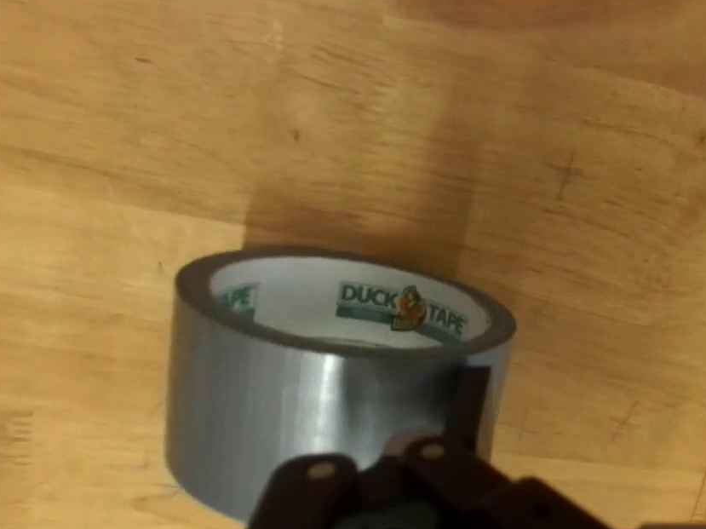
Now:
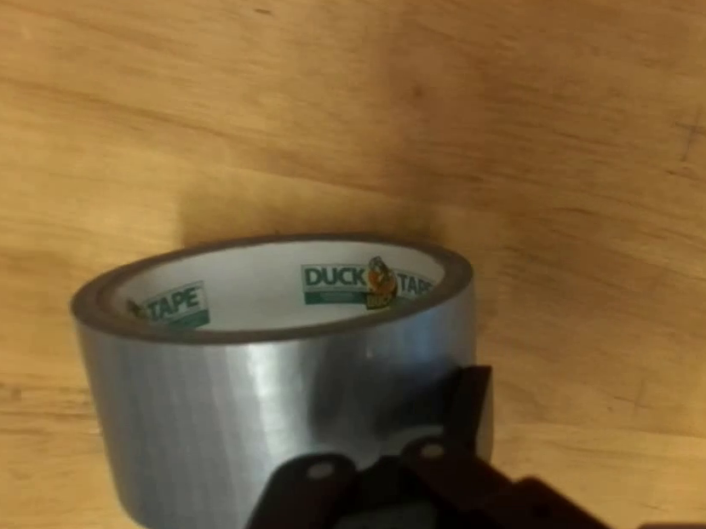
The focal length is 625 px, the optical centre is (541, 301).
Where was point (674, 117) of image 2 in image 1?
[548, 159]
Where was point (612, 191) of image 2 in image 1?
[490, 227]
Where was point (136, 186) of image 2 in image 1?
[15, 219]
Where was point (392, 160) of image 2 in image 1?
[270, 197]
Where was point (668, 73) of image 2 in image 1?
[540, 118]
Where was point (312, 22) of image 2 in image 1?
[185, 67]
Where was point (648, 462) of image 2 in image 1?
hidden
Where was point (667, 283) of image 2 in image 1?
[549, 314]
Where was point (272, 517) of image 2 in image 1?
on the gripper
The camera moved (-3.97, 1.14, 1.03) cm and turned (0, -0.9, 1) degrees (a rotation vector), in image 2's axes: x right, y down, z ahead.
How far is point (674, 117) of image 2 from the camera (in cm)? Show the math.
Same point in image 1: (548, 159)
Lens distortion: small
Corrected for the turn = (548, 159) rotated by (0, 0.9, -1) degrees = (555, 159)
Disparity in x = 555 - 674 = -119 px
Pixels from centre = 555 - 541 = 14 px
Depth = (focal length * move right - pixels from centre * move ahead) / disparity = (625 * (-3.97) - 14 * 1.03) / (-119) = (-2481.25 - 14.42) / (-119) = -2495.67 / (-119) = 21.0 cm
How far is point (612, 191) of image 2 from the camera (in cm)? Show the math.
Same point in image 1: (490, 227)
Lens distortion: small
Corrected for the turn = (490, 227) rotated by (0, 0.9, -1) degrees = (499, 228)
Disparity in x = 499 - 612 = -113 px
Pixels from centre = 499 - 541 = -42 px
Depth = (focal length * move right - pixels from centre * move ahead) / disparity = (625 * (-3.97) - (-42) * 1.03) / (-113) = (-2481.25 - (-43.26)) / (-113) = -2437.99 / (-113) = 21.6 cm
